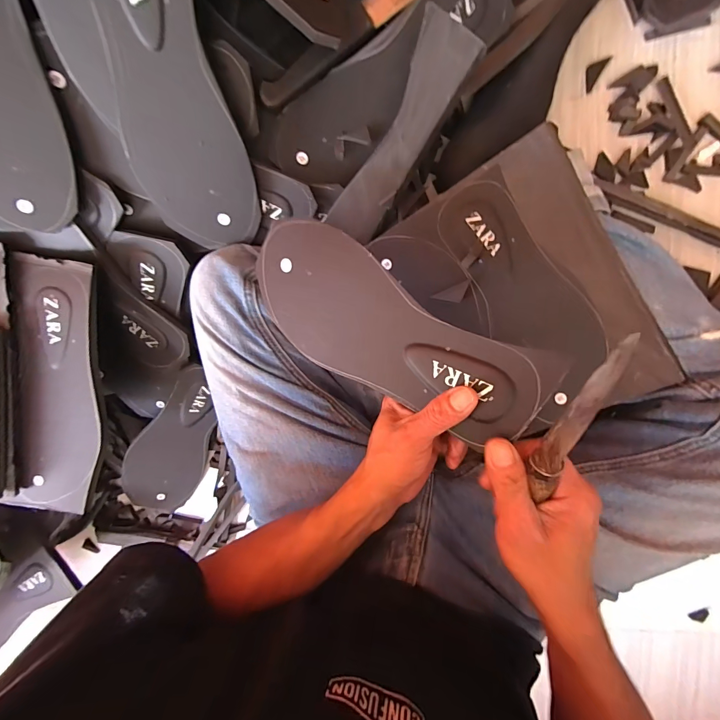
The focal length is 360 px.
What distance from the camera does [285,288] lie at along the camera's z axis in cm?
31.3

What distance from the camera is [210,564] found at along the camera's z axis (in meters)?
0.321

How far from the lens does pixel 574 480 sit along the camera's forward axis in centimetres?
23.5

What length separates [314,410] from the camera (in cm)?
37.5

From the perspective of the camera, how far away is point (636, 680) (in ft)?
1.674

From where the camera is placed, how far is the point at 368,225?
380mm

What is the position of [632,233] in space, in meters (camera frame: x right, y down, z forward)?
(0.268, -0.125, 0.351)

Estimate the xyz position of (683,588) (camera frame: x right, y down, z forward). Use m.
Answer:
(0.440, 0.310, 0.491)

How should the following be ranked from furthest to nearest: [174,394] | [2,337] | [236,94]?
1. [174,394]
2. [2,337]
3. [236,94]

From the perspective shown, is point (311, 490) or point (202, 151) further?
point (311, 490)

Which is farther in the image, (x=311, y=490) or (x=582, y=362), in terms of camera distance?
(x=311, y=490)

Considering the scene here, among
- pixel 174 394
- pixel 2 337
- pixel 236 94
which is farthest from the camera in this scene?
pixel 174 394

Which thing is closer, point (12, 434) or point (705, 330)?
point (705, 330)

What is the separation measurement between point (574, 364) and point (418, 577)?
0.253m

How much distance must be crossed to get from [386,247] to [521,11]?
24.2cm

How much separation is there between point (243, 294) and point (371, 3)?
28.7 centimetres

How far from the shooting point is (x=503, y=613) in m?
0.347

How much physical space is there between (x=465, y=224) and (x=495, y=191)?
38 millimetres

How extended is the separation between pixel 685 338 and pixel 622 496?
15.5 cm

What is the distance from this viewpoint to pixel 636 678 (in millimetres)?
508

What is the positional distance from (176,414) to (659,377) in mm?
541

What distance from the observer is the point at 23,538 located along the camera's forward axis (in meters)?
0.477

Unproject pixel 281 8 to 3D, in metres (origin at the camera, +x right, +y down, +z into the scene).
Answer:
(-0.057, -0.256, 0.260)
